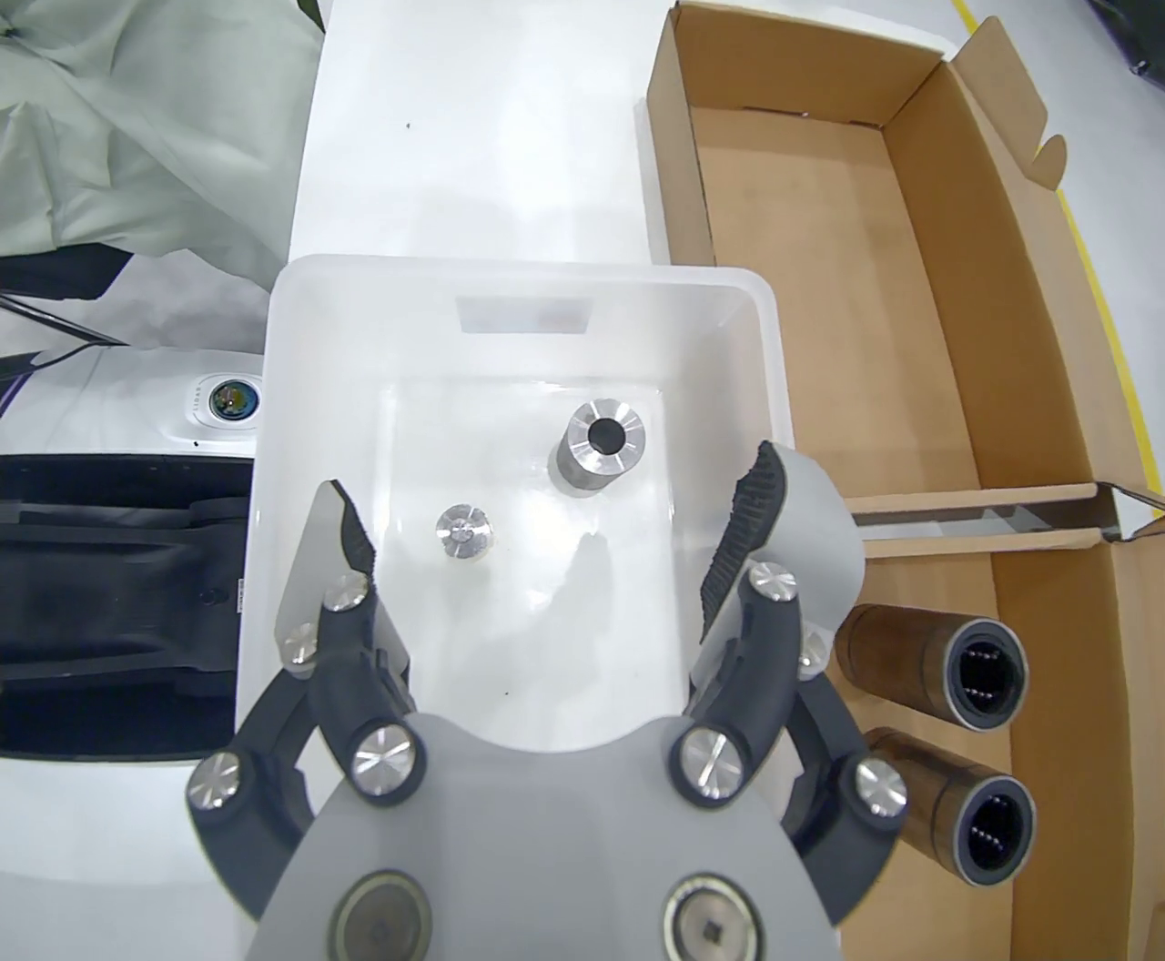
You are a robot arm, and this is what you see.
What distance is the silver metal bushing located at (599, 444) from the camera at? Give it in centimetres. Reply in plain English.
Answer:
The silver metal bushing located at (599, 444) is at a depth of 21.1 centimetres.
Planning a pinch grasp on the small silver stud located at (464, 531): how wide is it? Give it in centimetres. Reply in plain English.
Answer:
The physical width of the small silver stud located at (464, 531) comes out to 2.2 centimetres.
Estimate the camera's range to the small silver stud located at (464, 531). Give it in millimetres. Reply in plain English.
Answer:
Looking through the camera, the small silver stud located at (464, 531) is about 190 millimetres away.
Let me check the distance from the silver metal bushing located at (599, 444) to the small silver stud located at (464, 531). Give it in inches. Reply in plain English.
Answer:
The small silver stud located at (464, 531) lies at a distance from the silver metal bushing located at (599, 444) of about 2.9 inches.
